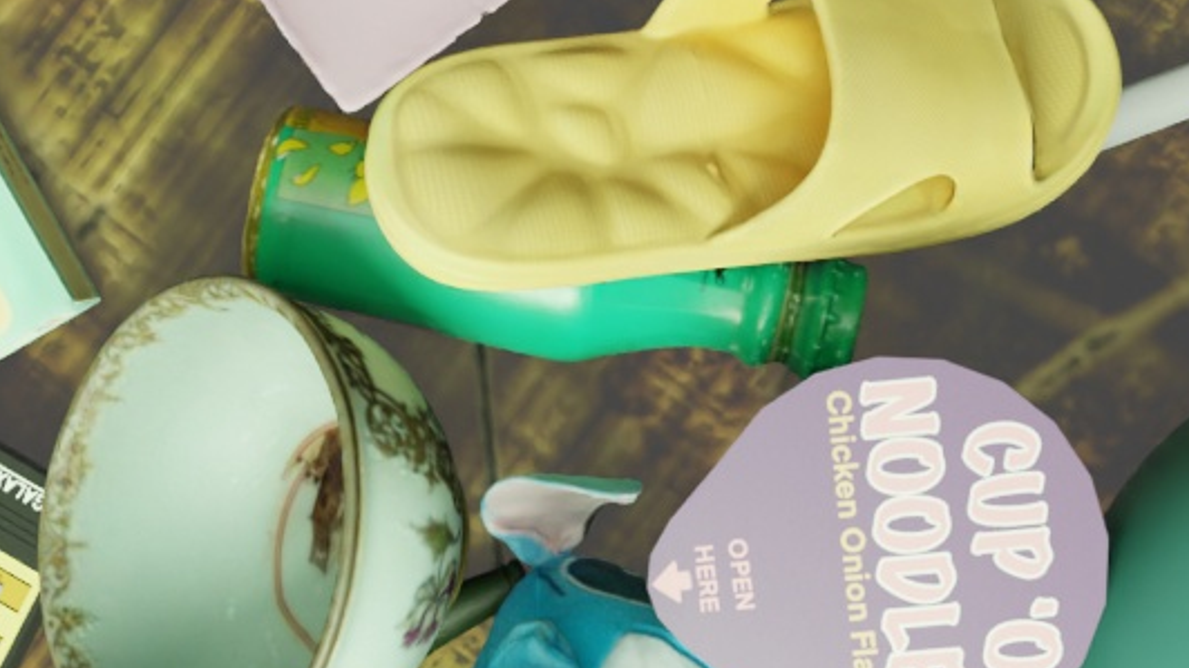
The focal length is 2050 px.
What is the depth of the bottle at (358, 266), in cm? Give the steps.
Edges: (250, 188), (850, 357)
Actual span ≈ 21.4 cm
Span in the image = √((850 − 250)² + (357 − 188)²) = 623 px
Distance from the camera = focal length × actual span / span in the image = 2050 × 21.4 / 623 = 70.4 cm
